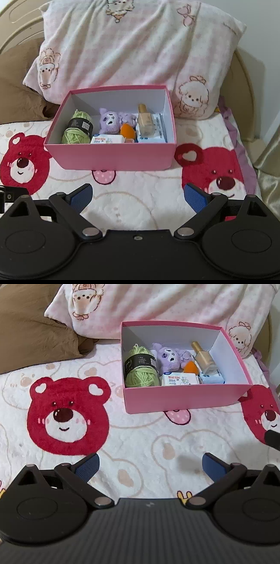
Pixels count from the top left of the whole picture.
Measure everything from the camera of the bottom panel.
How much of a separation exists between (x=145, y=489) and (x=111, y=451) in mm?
105

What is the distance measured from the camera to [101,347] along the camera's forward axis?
0.438 meters

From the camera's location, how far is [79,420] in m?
0.353

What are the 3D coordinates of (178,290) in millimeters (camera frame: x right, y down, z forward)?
(93, -341, 299)

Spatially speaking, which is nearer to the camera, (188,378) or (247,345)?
(188,378)

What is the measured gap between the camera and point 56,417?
353 mm

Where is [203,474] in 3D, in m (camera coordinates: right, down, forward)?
(0.133, 0.107, 0.311)

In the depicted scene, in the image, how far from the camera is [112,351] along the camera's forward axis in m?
0.431

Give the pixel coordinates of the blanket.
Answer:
(147,435)

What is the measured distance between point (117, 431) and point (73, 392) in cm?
15.5

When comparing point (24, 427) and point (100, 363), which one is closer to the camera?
point (24, 427)

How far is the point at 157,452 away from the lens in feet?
1.094

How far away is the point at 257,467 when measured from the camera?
1.021 ft

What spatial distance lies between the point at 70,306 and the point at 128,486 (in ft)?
1.496

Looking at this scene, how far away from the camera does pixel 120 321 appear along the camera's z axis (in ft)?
1.197

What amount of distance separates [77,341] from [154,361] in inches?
8.53

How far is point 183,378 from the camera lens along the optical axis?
0.342 m

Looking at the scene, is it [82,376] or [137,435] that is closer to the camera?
[137,435]
